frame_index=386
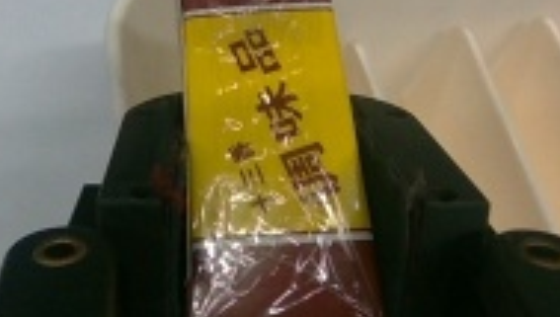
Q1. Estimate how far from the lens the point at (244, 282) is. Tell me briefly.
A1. Roughly 73 millimetres from the viewpoint.

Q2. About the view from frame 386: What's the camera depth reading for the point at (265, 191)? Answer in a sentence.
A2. I'd say 77 millimetres.

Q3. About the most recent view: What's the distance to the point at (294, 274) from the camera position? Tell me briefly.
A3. 74 millimetres or so.

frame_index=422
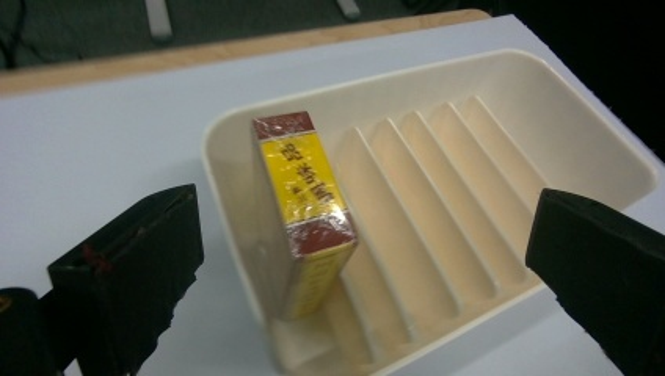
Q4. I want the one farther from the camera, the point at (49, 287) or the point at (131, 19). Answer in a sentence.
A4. The farther one is the point at (131, 19).

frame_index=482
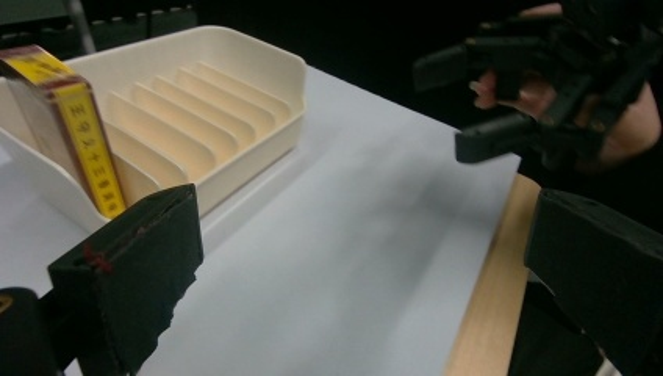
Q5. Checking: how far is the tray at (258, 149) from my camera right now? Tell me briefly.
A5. 304 millimetres, roughly.

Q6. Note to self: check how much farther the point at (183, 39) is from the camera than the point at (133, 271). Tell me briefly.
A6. Roughly 284 millimetres farther from the camera.

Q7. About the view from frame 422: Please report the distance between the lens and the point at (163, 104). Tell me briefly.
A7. Roughly 287 millimetres from the viewpoint.

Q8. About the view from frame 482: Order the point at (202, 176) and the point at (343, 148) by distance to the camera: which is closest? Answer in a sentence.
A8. That's the point at (202, 176).

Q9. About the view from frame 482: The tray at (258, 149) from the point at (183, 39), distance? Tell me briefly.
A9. Straight line: 152 millimetres.

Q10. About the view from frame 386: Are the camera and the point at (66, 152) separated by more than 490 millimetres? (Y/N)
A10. N

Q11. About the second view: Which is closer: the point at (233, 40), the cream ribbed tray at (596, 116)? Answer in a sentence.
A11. That's the cream ribbed tray at (596, 116).

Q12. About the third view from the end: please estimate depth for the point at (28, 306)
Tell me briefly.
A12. Approximately 59 millimetres.

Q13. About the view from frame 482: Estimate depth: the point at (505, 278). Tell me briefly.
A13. Estimated at 320 millimetres.

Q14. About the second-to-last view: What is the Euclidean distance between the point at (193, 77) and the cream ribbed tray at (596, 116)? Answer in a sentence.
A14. I'd say 311 millimetres.

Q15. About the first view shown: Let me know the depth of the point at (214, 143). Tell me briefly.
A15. 79 millimetres, roughly.

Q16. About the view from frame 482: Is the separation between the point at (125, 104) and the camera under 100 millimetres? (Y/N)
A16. N

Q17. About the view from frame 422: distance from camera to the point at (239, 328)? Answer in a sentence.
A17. The camera is 208 millimetres from the point at (239, 328).

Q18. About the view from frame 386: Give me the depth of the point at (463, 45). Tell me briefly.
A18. Depth: 179 millimetres.

